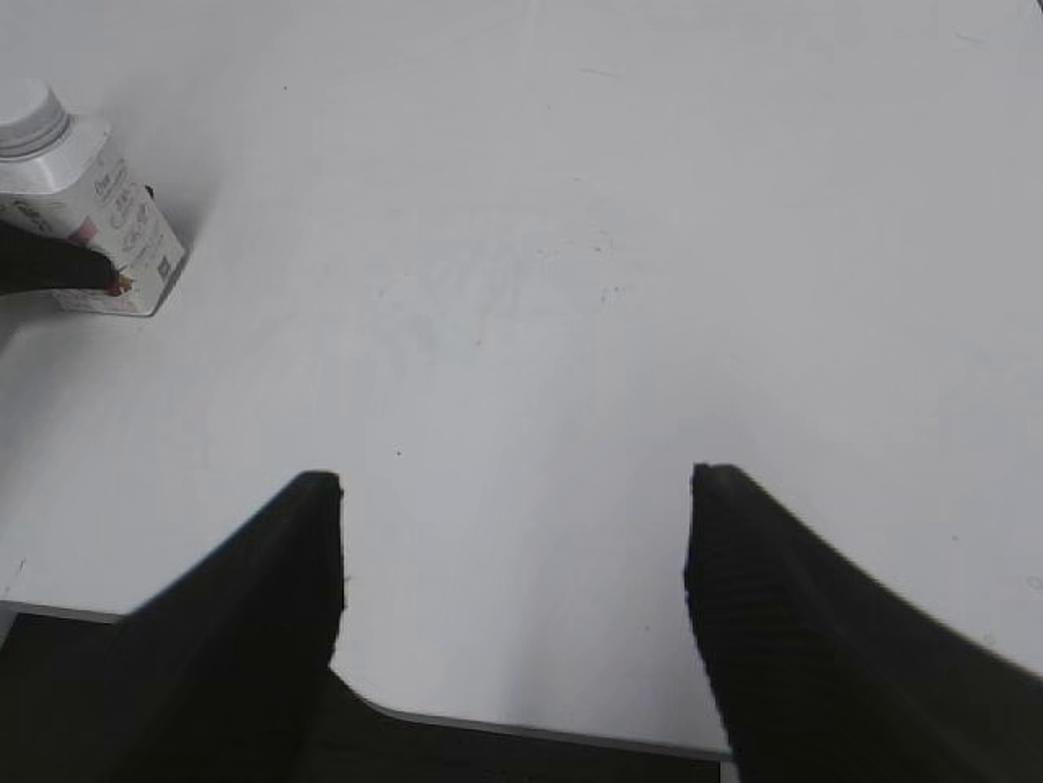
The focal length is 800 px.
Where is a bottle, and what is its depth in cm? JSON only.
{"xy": [92, 211], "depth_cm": 39.5}
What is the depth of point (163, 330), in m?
0.44
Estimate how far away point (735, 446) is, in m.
0.38
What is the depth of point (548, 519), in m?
0.36
